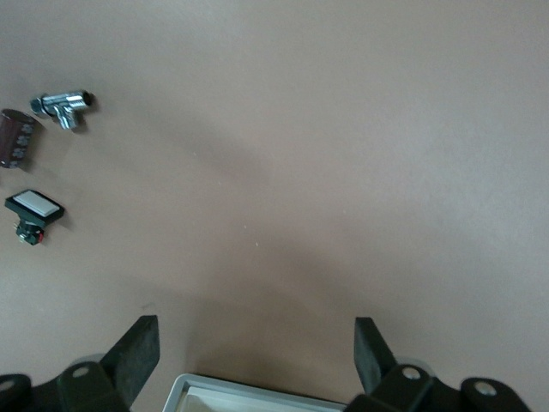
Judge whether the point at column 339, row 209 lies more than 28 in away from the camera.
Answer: No.
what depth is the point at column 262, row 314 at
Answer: It's about 43.0 cm away.
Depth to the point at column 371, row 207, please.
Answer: Roughly 37.6 cm from the viewpoint.
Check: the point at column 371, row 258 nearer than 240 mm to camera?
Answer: No.
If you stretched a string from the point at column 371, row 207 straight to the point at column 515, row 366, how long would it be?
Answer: It's about 29.0 cm.
